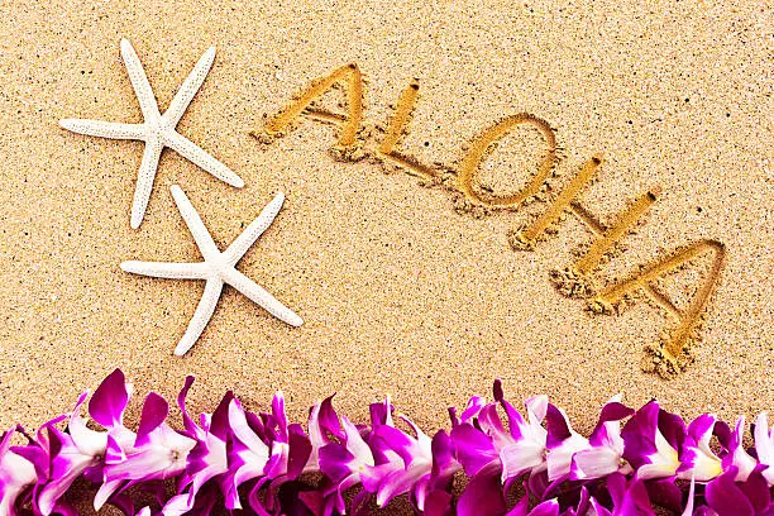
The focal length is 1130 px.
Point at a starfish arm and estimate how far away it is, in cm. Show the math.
Location: (144, 181)
Edge pixels: (134, 228), (154, 139)
Size in pixels = √((154 - 134)² + (228 - 139)²) = 91 px
Physical size ≈ 4.9 cm
Depth = focal length × physical size / size in pixels = 1130 × 4.9 / 91 = 60.8 cm
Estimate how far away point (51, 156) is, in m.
0.62
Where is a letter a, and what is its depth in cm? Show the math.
Location: (686, 316)
Edge pixels: (655, 367), (701, 240)
Size in pixels = √((701 - 655)² + (367 - 240)²) = 135 px
Physical size ≈ 7.2 cm
Depth = focal length × physical size / size in pixels = 1130 × 7.2 / 135 = 60.3 cm
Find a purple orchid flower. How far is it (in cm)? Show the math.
Location: (146, 452)
Edge pixels: (95, 509), (170, 426)
Size in pixels = √((170 - 95)² + (509 - 426)²) = 112 px
Physical size ≈ 5.4 cm
Depth = focal length × physical size / size in pixels = 1130 × 5.4 / 112 = 54.5 cm
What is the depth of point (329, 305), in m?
0.61
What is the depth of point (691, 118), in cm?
61.1
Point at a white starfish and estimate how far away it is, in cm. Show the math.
Location: (156, 128)
Edge pixels: (125, 39), (138, 227)
Size in pixels = √((138 - 125)² + (227 - 39)²) = 188 px
Physical size ≈ 10.2 cm
Depth = focal length × physical size / size in pixels = 1130 × 10.2 / 188 = 61.3 cm
